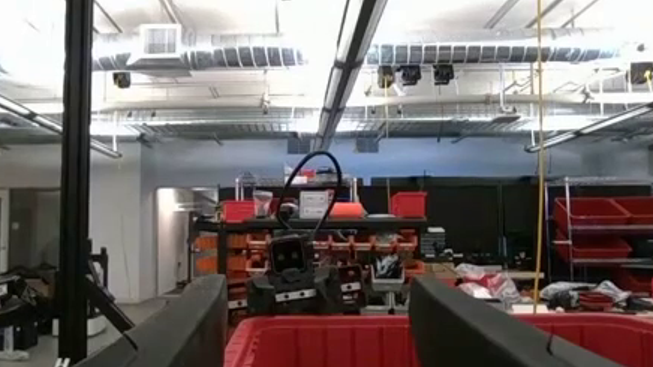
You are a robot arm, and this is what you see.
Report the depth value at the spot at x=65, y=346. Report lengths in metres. It's roughly 0.70 m from the lens.
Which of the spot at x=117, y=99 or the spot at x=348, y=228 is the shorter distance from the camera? The spot at x=348, y=228 sits closer.
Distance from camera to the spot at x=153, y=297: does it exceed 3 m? Yes.
